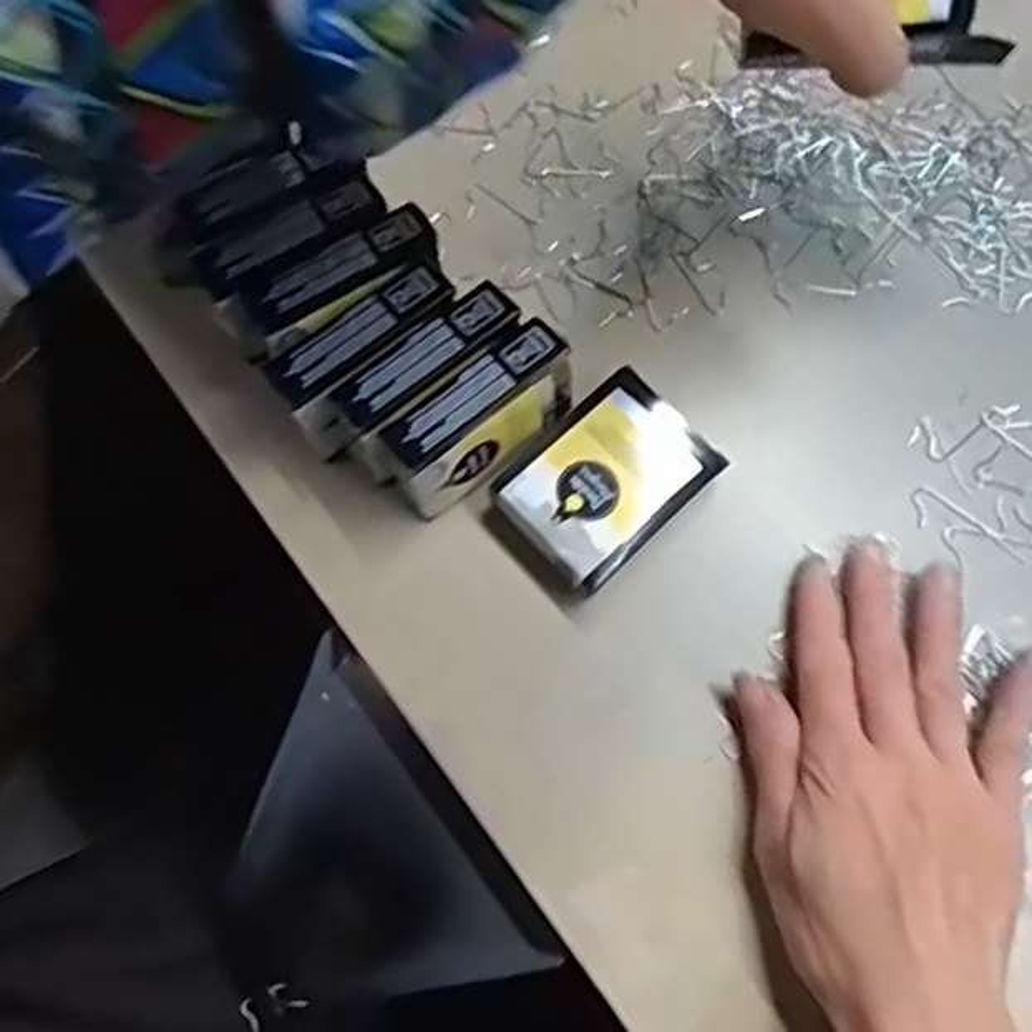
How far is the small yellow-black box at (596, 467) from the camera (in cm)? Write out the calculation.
Endpoints: (531, 547), (677, 409)
Actual size: about 7.7 cm
Apparent size = sqrt((677 - 531)^2 + (547 - 409)^2) = 201 px
Focal length: about 980 px
Depth = focal length * actual size / apparent size = 980 * 7.7 / 201 = 37.5 cm
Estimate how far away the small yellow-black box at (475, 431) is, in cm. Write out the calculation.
Endpoints: (395, 482), (569, 348)
Actual size: about 8.1 cm
Apparent size = sqrt((569 - 395)^2 + (482 - 348)^2) = 220 px
Depth = focal length * actual size / apparent size = 980 * 8.1 / 220 = 36.1 cm
